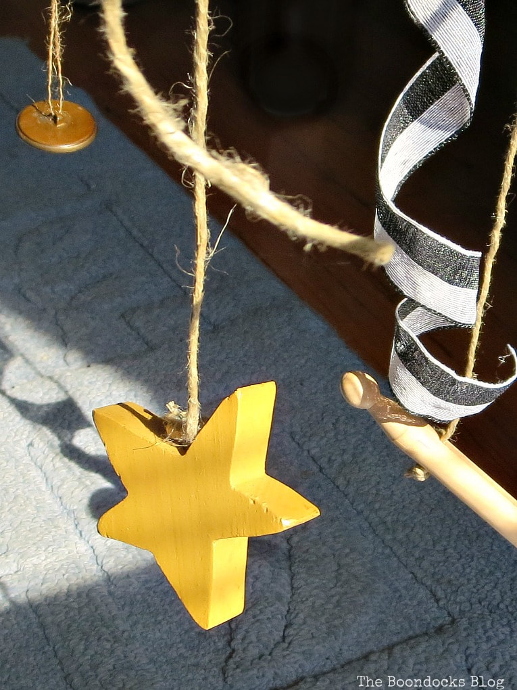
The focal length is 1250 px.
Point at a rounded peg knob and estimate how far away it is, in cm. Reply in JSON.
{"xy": [359, 389], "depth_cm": 31.2}
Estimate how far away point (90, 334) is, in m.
0.530
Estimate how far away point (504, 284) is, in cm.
62.5
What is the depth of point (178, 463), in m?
0.346
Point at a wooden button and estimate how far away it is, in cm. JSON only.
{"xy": [57, 127], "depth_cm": 50.7}
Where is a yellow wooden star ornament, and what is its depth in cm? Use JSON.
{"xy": [199, 497], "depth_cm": 34.6}
